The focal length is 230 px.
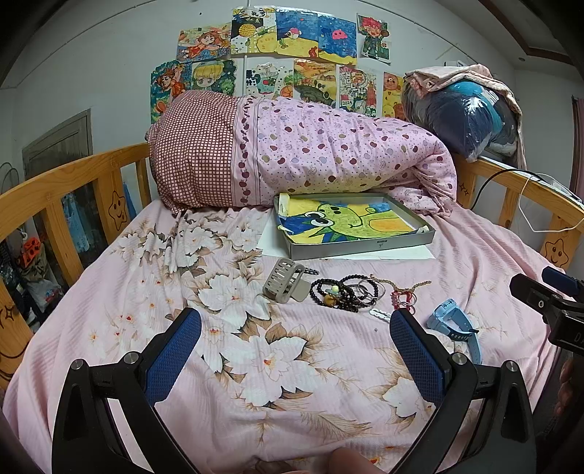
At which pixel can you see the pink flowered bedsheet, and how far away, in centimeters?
[256,365], 21.4 centimeters

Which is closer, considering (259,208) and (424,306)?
(424,306)

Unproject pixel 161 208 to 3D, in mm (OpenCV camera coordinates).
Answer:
(-373, -107, 553)

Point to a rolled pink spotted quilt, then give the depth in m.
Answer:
[329, 157], 0.539 m

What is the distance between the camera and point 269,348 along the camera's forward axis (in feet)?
0.77

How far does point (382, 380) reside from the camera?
0.20m

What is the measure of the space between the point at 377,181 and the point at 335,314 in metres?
0.44

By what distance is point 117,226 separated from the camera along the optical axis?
438 mm

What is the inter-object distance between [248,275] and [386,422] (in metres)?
0.29

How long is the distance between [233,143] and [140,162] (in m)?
0.34

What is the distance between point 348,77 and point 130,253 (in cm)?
139.2

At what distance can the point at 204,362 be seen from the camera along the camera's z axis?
0.21 m

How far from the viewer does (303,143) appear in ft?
1.80

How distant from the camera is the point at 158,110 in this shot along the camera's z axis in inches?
35.76

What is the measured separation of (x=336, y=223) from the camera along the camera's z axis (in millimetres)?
537

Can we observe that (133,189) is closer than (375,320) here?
No

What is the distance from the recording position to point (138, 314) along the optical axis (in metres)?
0.24

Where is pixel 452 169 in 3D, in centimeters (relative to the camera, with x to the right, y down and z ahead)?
(49.8, -24.0, 54.2)

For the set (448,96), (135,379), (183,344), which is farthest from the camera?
(448,96)
